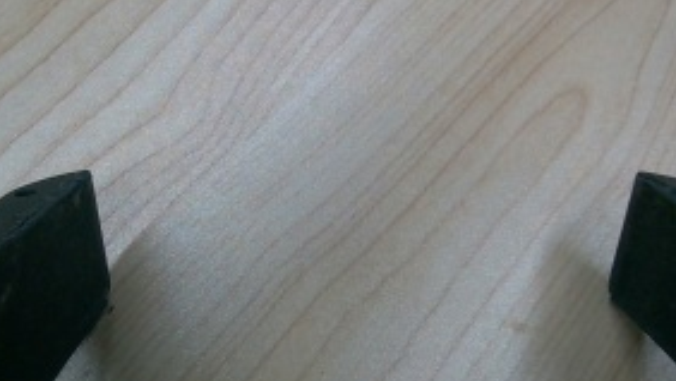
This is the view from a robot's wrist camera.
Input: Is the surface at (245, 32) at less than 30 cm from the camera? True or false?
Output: true
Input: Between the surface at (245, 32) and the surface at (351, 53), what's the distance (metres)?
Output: 0.024
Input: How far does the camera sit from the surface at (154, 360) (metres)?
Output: 0.088
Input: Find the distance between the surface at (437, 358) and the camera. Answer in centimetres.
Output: 9.0
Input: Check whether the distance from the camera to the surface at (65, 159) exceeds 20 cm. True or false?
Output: false
